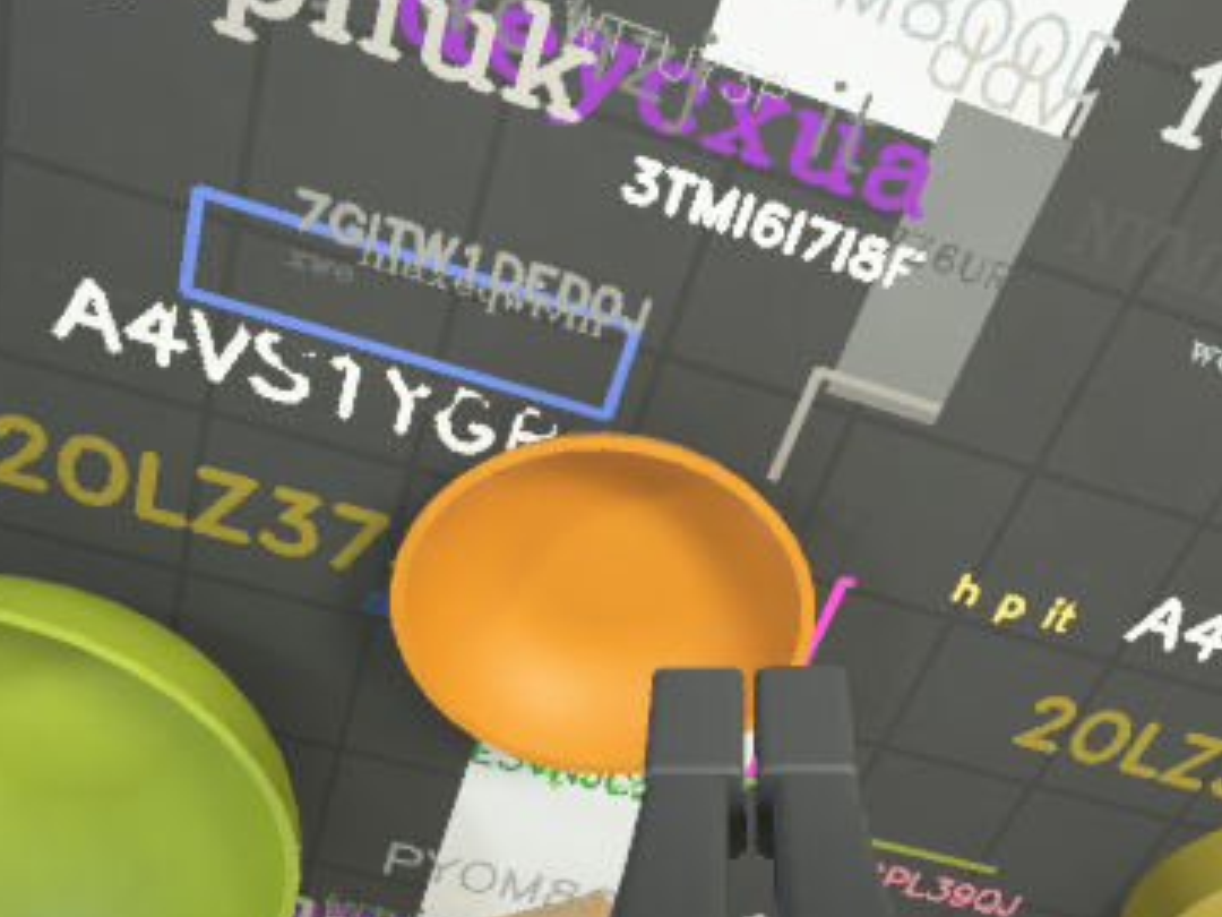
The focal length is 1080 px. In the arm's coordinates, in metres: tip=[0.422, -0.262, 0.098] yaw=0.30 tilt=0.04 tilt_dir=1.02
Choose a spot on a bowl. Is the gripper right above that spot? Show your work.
Bowl: at (592, 592)
Spot straight below the gripper: (726, 273)
Gap right in the picture ≈ -0.034 m
Gap up in the picture ≈ -0.080 m
Picture right, in the arm's axes = (cos(yaw), sin(yaw)) = (cos(0.30), sin(0.30)) = (0.955, 0.296)
Picture up, in the arm's axes = (-sin(yaw), cos(yaw)) = (-0.296, 0.955)
Move = gap right * picture right + gap up * picture up = -0.034 * (0.955, 0.296) + (-0.080) * (-0.296, 0.955) = (-0.009, -0.086) m
Target = tip + move = (0.422, -0.262) + (-0.009, -0.086) = (0.413, -0.348) m
Length of the move = sqrt((-0.009)^2 + (-0.086)^2) = 0.086 m
Lined up (within 0.02 m)? 0.086 >= 0.02, so no
